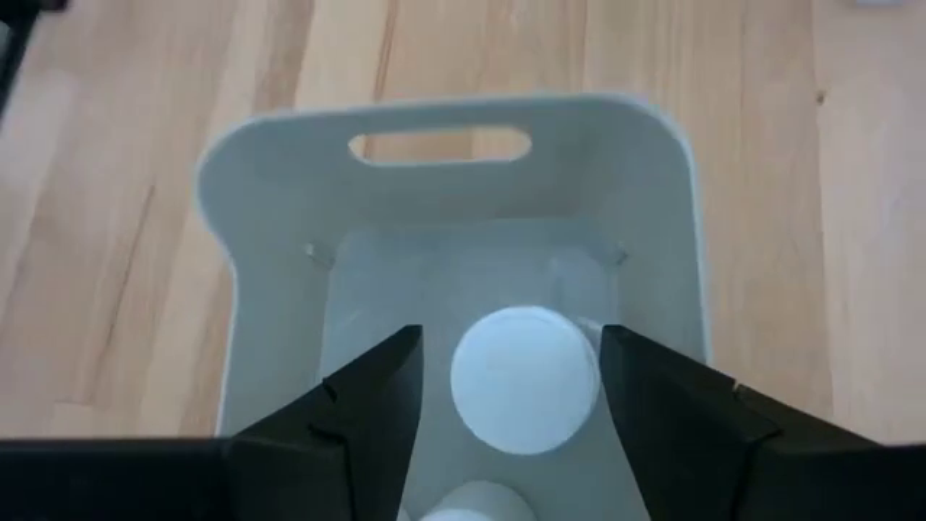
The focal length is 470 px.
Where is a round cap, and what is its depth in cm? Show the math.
Position in the image: (525, 381)
Edges: (452, 380), (599, 380)
Size in the image = 599 - 452 = 147 px
True size ~ 3.3 cm
Distance = focal length * true size / size in the image = 470 * 3.3 / 147 = 10.6 cm
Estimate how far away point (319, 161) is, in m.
0.156
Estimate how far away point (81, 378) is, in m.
0.218
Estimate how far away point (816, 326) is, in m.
0.168
